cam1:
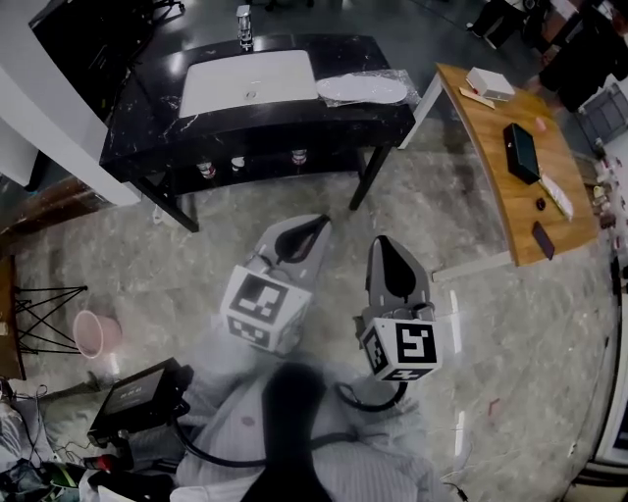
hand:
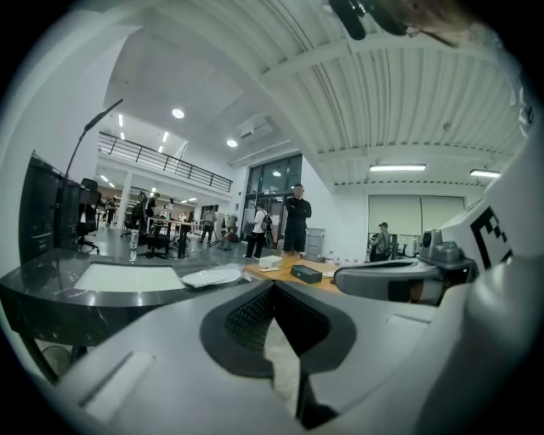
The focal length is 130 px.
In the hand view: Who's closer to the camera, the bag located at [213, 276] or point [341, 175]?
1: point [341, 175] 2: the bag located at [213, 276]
2
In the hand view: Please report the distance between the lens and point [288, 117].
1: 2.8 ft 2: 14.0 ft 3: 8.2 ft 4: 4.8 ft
4
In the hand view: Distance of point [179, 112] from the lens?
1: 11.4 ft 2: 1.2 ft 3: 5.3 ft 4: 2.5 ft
1
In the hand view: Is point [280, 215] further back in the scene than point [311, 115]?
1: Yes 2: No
1
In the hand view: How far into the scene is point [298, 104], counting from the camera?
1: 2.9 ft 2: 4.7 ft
2
